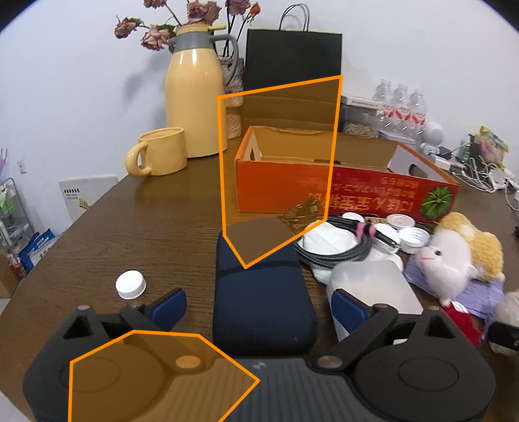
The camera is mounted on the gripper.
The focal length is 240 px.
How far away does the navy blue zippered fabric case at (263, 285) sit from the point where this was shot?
~17.5 centimetres
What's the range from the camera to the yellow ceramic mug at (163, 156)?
~41.1 centimetres
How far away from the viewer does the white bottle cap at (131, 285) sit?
~19.5 centimetres
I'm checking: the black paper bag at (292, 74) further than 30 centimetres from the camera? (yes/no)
yes
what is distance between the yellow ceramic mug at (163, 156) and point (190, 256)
~26.2 centimetres
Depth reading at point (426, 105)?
~58.3 centimetres
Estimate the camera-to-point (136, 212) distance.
~32.0 centimetres
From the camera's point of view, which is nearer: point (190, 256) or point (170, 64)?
point (190, 256)
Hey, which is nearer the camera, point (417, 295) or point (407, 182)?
point (417, 295)
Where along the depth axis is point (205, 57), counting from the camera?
~40.4 centimetres
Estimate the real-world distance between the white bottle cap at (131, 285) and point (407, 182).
~34.1 centimetres
